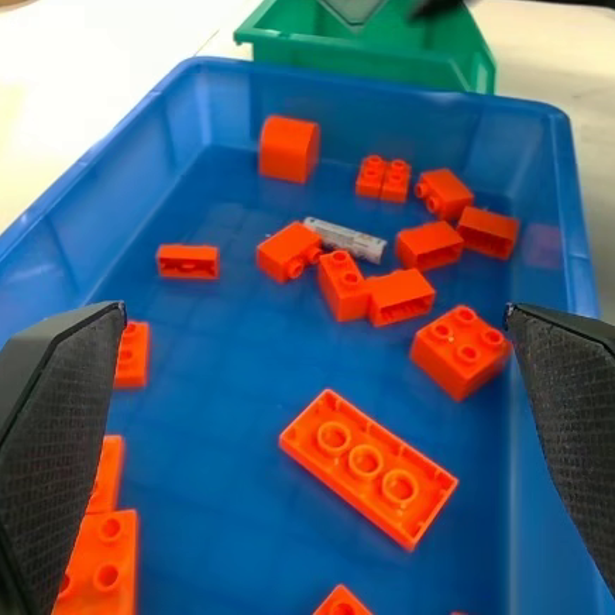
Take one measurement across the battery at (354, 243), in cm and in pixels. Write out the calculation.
Actual span ≈ 3.9 cm
Edges: (311, 229), (382, 252)
Apparent span = √((382 - 311)² + (252 - 229)²) = 75 px
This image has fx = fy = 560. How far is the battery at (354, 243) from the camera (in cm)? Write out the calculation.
Depth = focal length · actual span / apparent span = 560 · 3.9 / 75 = 29.1 cm
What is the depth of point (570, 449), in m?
0.081
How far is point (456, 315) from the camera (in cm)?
24.1
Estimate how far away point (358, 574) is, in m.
0.186
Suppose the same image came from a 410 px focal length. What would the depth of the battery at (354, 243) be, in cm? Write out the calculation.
Depth = focal length · actual span / apparent span = 410 · 3.9 / 75 = 21.3 cm
